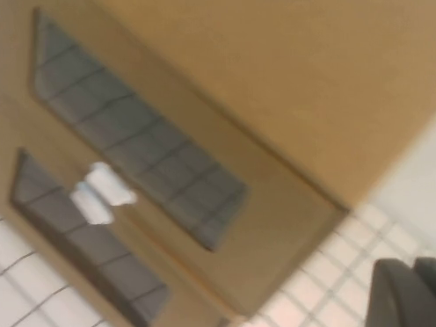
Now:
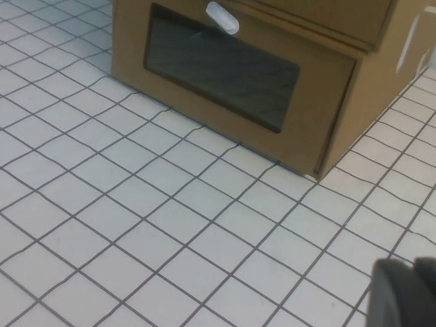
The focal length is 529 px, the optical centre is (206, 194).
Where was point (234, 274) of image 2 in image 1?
out of view
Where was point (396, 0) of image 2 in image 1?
[277, 288]
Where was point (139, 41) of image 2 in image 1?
[4, 177]
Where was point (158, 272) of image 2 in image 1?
out of view
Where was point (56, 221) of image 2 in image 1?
out of view
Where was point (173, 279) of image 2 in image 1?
out of view
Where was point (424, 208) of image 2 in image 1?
out of view
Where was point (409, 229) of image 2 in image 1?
out of view
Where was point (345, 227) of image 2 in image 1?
out of view
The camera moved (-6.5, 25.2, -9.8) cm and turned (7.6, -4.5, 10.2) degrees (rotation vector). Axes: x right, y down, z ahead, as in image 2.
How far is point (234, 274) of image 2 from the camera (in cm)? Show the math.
Same point in image 1: out of view, so can't triangulate
Estimated depth ≈ 44.8 cm
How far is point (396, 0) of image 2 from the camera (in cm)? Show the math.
Same point in image 1: (277, 288)
Lens distortion: small
Without the rotation = (277, 288) rotated by (-7.6, 4.5, -10.2) degrees = (345, 346)
Parallax in y = 346 - 0 = 346 px
Pixels from centre = 346 - 194 = 152 px
Depth = (focal length * move down - pixels from centre * move ahead) / parallax = (529 * 25.2 - 152 * (-9.8)) / 346 = (13330.8 - (-1489.6)) / 346 = 14820.4 / 346 = 42.8 cm
